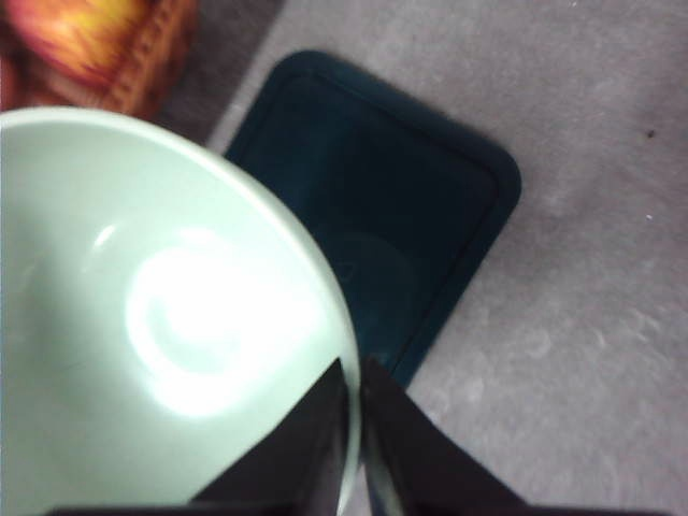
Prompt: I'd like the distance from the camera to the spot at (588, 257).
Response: 25.2 centimetres

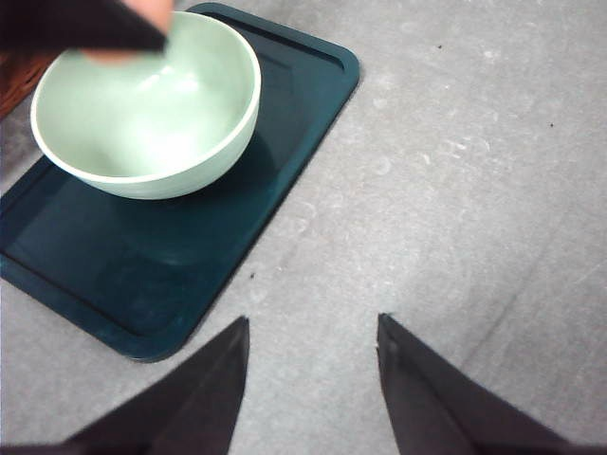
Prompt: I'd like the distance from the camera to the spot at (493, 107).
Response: 31.9 centimetres

